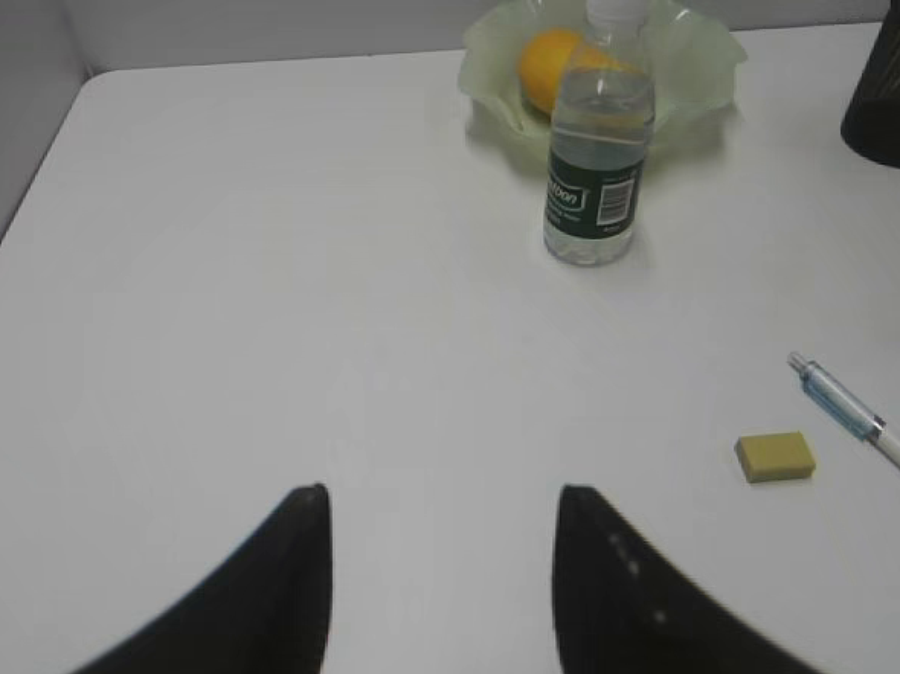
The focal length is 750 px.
How far from the camera would you say the pen seen at (851,417) is (inches)? Reply in plain English.
The distance between the camera and the pen seen at (851,417) comes out to 15.7 inches.
distance from camera to the eraser seen at (775,455) (inches)? Reply in plain English.
The distance between the lens and the eraser seen at (775,455) is 15.0 inches.
move needed by the fingertips to reach the bottle seen at (595,170), gripper frame
Report lengths in inches. Reply in plain English.
From the current fingertip position, the bottle seen at (595,170) is reached by moving 3.7 inches to the right, 0.4 inches up and 13.6 inches forward.
Which side would I find the pen seen at (851,417) on relative to my fingers, left or right? Reply in plain English.
To reach the pen seen at (851,417), the hand has to go right.
Exercise: find the lateral displacement from the fingertips to the eraser seen at (775,455). Report lengths in inches. Reply in plain English.
The horizontal offset in the image from the tool tip to the eraser seen at (775,455) is 6.8 inches to the right.
